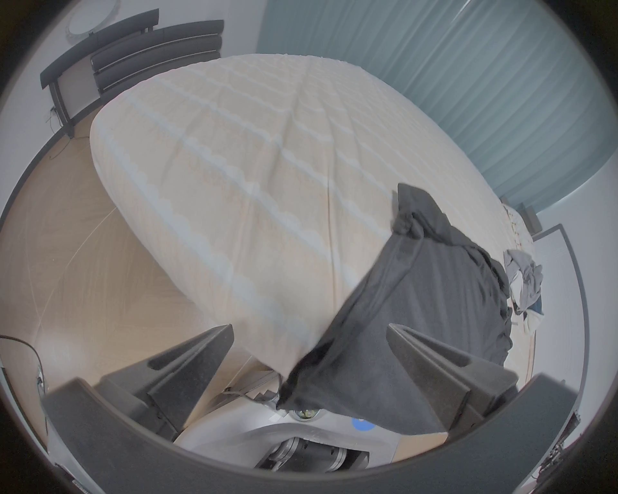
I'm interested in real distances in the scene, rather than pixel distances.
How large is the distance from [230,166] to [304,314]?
169mm

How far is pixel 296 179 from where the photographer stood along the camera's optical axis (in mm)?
184

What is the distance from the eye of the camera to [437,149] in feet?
1.501

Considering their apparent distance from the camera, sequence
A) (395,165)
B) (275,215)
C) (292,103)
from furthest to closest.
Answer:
(395,165) > (292,103) > (275,215)

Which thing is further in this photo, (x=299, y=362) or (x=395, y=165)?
(x=395, y=165)

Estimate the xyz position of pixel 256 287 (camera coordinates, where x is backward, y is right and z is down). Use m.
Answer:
(-0.134, -0.043, 0.034)

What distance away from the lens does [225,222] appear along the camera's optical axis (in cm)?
14.2

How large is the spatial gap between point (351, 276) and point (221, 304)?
0.122 m

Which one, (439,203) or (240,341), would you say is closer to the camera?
(240,341)

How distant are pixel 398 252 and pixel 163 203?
258 mm

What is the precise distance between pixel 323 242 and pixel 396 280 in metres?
0.090

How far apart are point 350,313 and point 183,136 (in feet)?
0.922

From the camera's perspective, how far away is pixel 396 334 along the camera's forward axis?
77 mm

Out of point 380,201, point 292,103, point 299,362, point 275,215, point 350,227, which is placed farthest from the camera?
point 292,103

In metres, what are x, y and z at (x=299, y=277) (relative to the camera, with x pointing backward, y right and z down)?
(-0.147, -0.007, 0.028)

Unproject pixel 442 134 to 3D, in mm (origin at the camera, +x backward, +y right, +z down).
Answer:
(-680, 776, -649)

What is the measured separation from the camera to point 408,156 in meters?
0.313

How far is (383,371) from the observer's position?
0.135m

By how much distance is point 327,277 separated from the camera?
15.5 cm

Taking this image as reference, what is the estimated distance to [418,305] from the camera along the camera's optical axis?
17.1 centimetres

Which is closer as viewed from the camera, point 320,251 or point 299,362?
point 299,362

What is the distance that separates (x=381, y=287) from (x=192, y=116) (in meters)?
0.333

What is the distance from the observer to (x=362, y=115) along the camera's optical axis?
1.049ft
